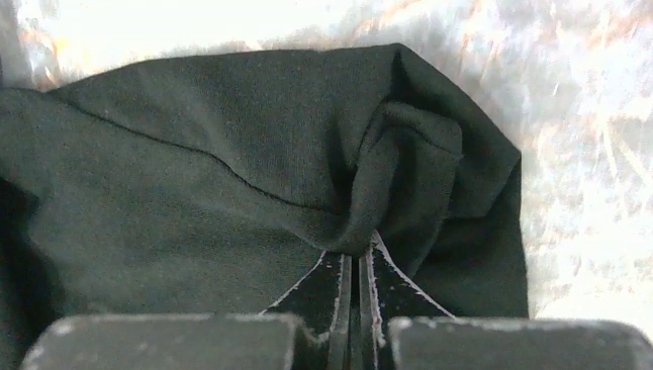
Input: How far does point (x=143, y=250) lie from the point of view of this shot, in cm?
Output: 17.7 cm.
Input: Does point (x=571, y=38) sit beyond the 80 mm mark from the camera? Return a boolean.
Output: True
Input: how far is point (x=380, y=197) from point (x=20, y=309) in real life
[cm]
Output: 16.2 cm.
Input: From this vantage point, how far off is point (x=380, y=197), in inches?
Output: 5.3 in.
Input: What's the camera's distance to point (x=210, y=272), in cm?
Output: 17.2 cm.
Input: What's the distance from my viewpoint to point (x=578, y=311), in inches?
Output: 5.9 in.
